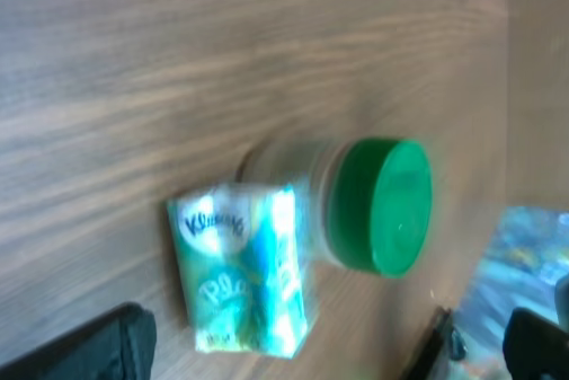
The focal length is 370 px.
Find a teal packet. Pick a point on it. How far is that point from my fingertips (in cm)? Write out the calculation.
Where the fingertips would meet: pixel (321, 323), depth ≈ 9.5 cm
Teal packet: pixel (232, 221), depth ≈ 14.9 cm
Ahead = object depth − fingertip depth = 14.9 − 9.5 = 5.4 cm
Right of the fingertips ≈ -3.7 cm
Down from the fingertips ≈ -2.2 cm
Total distance = √(ahead² + right² + down²) = √(5.4² + (-3.7)² + (-2.2)²) = 6.9 cm
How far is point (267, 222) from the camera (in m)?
0.146
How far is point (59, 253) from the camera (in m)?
0.132
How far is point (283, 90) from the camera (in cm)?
21.4
